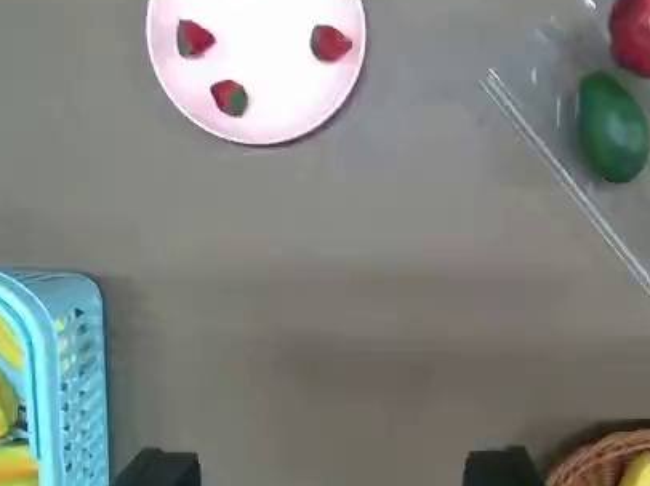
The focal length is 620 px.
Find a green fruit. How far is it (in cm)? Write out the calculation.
Position in the image: (612, 122)
Endpoints: (593, 73), (629, 181)
Apparent size = √((629 - 593)² + (181 - 73)²) = 114 px
Physical size ≈ 9.8 cm
Depth = focal length × physical size / apparent size = 620 × 9.8 / 114 = 53.3 cm
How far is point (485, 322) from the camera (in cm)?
63.2
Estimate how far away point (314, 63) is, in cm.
57.8
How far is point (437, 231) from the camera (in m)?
0.61
